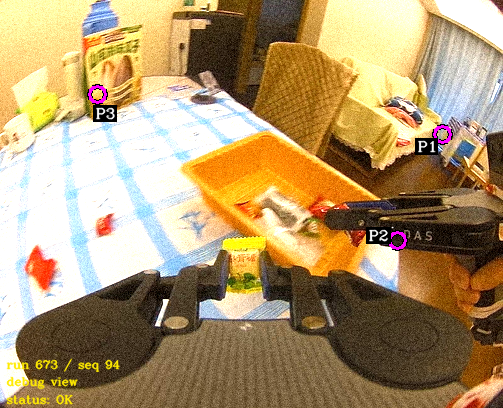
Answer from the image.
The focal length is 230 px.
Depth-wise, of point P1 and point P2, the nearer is point P2.
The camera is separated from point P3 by 0.493 metres.
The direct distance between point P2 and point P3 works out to 0.686 metres.
